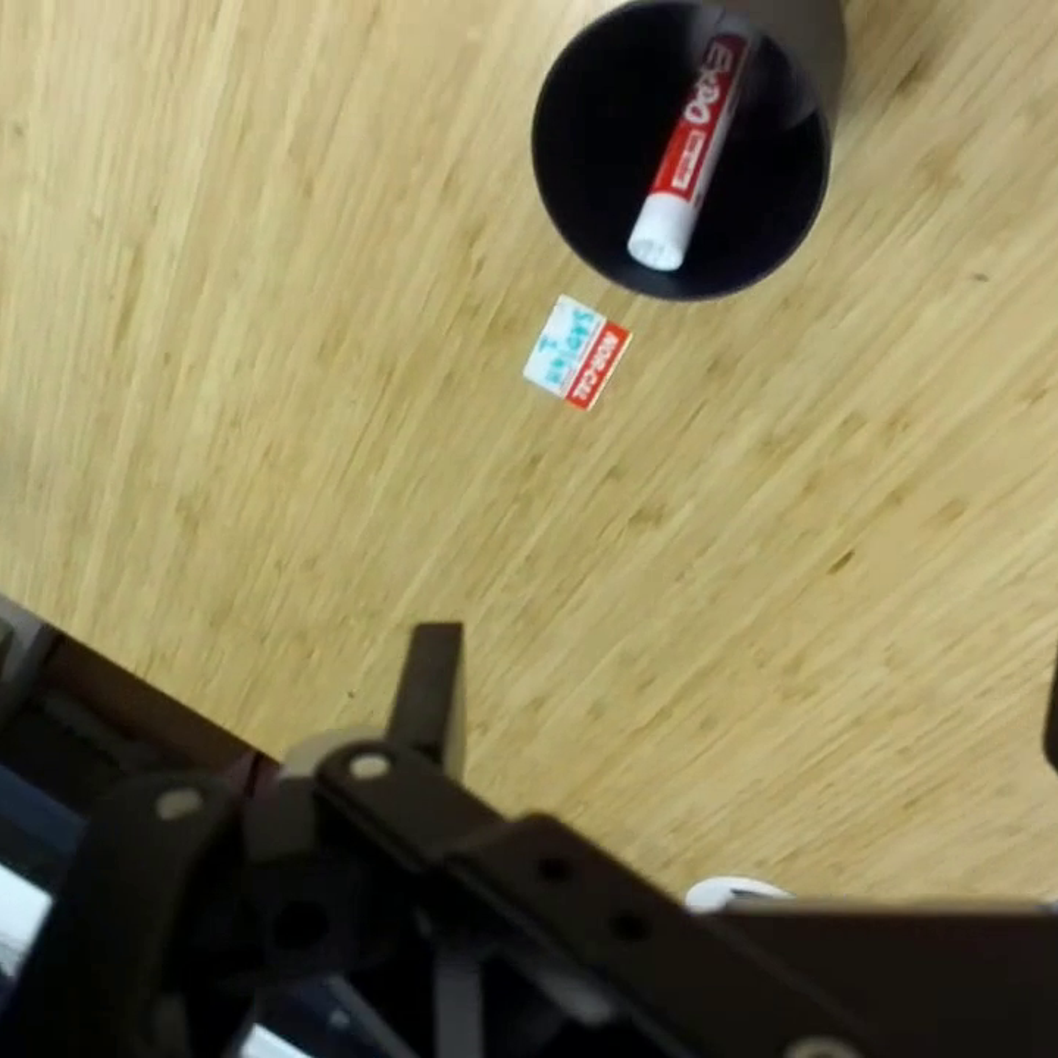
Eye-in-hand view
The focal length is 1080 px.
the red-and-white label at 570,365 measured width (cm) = 3.7
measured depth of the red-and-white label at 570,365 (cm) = 51.2
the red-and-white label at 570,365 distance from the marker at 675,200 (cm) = 18.0
